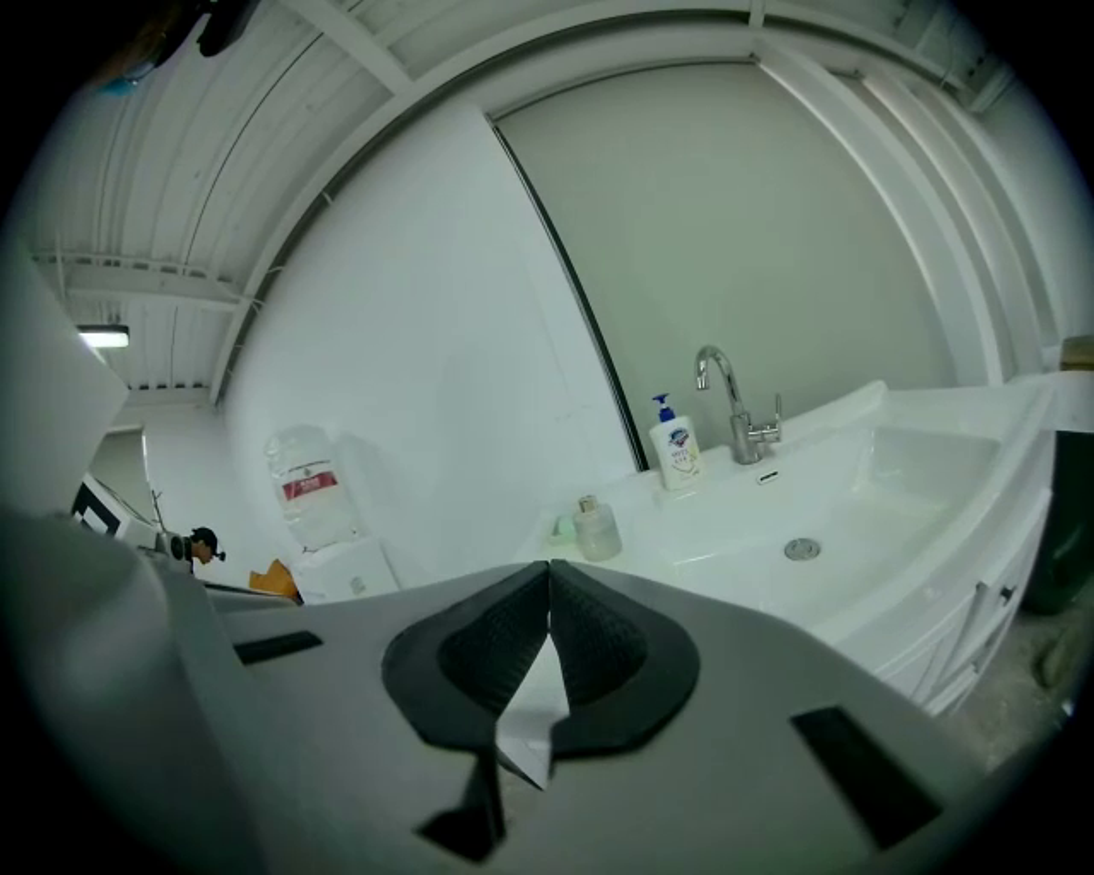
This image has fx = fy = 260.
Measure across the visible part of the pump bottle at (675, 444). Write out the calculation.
Actual span ~ 18.8 cm
Endpoints: (660, 397), (688, 484)
Span in the image = sqrt((688 - 660)**2 + (484 - 397)**2) = 91 px
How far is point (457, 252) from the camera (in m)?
0.683
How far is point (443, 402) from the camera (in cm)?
73.6
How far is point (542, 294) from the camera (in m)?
0.622
